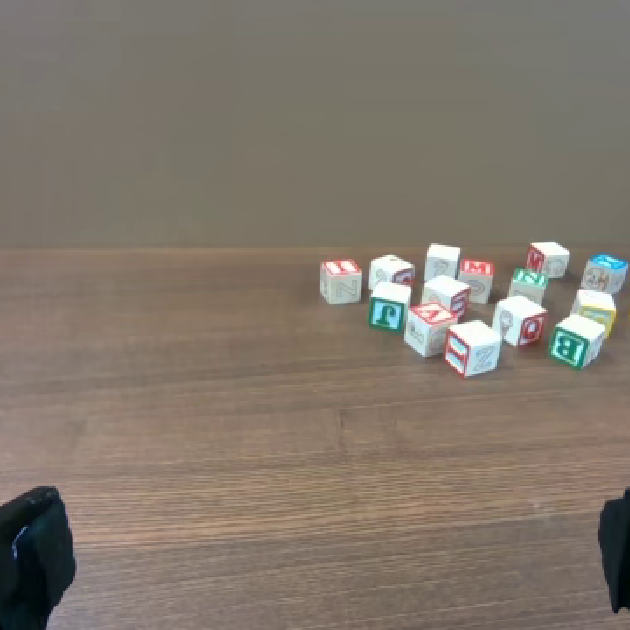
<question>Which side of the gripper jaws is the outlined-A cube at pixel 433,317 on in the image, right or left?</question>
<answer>Right</answer>
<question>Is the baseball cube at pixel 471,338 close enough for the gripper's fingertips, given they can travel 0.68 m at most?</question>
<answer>Yes</answer>
